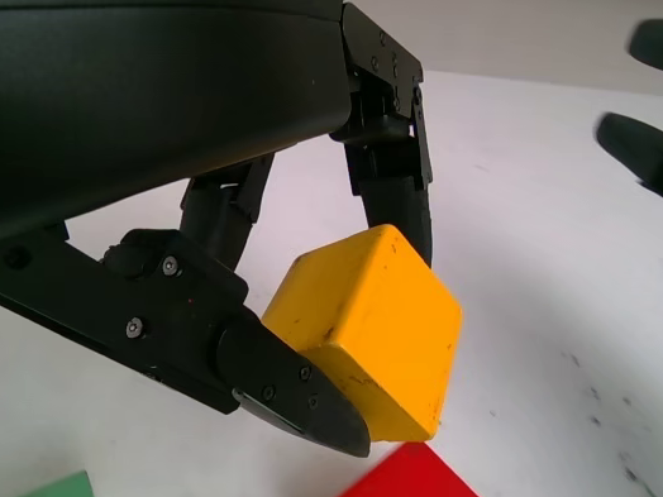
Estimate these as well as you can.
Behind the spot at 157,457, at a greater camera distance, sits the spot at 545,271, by 11.0 centimetres.
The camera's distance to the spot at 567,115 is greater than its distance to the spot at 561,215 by 9.3 centimetres.
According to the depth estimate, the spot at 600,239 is 35.0 centimetres from the camera.
